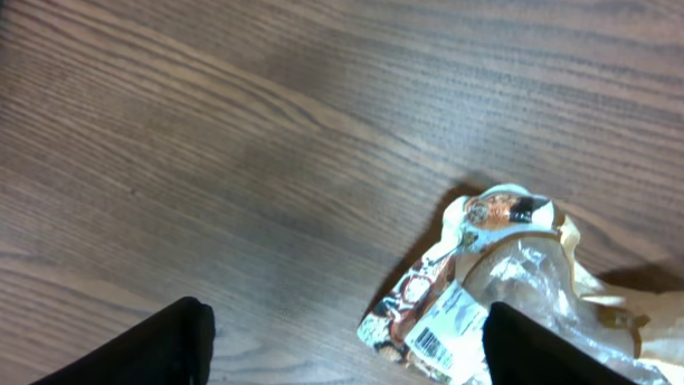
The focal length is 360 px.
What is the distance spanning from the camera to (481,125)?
21.8 cm

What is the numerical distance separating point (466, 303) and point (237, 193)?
0.509 feet

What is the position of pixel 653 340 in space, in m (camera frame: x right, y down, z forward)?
(0.182, 0.087, 0.210)

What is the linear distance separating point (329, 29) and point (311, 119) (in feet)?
0.172

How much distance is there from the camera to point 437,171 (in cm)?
22.3

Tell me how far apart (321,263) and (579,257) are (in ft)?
0.543

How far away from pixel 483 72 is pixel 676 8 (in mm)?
114

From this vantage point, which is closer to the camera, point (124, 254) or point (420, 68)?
point (420, 68)

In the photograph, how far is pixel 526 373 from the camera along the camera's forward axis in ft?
0.248

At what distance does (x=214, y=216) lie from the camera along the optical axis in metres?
0.230

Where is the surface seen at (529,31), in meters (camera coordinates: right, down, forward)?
(0.109, -0.094, 0.209)

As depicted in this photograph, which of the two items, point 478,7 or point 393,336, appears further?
point 393,336

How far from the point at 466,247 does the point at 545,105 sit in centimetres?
9.8

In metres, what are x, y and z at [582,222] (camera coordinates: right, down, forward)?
(0.152, 0.019, 0.226)

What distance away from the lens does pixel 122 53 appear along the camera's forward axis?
8.45 inches

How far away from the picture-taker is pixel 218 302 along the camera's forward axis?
9.46 inches

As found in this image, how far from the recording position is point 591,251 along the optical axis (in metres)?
0.229

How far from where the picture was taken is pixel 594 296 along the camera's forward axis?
227 millimetres

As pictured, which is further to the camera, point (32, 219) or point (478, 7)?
point (32, 219)

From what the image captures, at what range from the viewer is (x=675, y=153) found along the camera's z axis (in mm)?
218

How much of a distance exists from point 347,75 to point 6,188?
0.745 feet
